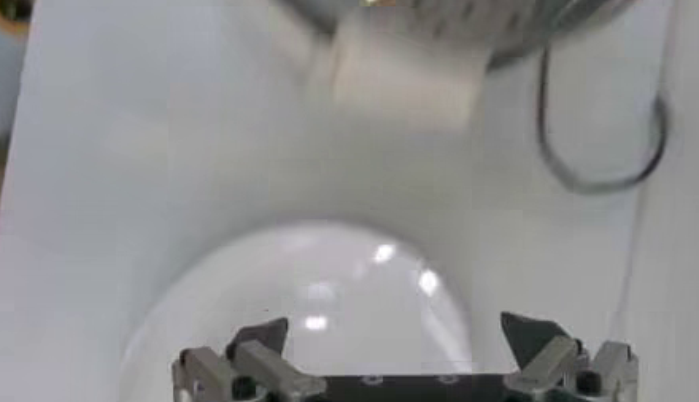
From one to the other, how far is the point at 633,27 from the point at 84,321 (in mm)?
591

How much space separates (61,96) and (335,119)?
8.71 inches

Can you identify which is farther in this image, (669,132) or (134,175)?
(669,132)

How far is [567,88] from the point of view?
0.52 metres

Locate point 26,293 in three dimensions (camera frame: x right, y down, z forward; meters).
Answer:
(-0.255, 0.073, 0.422)

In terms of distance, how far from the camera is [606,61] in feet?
1.73

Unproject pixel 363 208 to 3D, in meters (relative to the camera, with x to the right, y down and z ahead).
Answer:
(0.013, 0.007, 0.478)

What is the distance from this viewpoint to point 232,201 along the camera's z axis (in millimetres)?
454

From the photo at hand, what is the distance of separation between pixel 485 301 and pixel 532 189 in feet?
0.40

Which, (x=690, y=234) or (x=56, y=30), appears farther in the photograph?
(x=690, y=234)

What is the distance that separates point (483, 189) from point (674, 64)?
0.26 m

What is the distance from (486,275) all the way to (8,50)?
2.727 feet

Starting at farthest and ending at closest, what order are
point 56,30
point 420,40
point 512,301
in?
point 512,301
point 56,30
point 420,40

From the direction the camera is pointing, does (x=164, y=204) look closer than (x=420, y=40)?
No

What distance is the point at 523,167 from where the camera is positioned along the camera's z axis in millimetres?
511

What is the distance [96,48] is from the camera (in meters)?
0.43

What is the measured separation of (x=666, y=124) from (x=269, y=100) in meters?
0.41

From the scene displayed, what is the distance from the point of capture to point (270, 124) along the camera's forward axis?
45.8cm

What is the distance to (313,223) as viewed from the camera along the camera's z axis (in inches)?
18.06

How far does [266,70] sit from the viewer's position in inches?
17.95

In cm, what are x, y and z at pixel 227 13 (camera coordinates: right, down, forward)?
(-10.2, -15.8, 44.8)

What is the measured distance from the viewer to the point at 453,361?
489 mm

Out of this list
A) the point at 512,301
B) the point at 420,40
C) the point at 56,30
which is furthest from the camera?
the point at 512,301
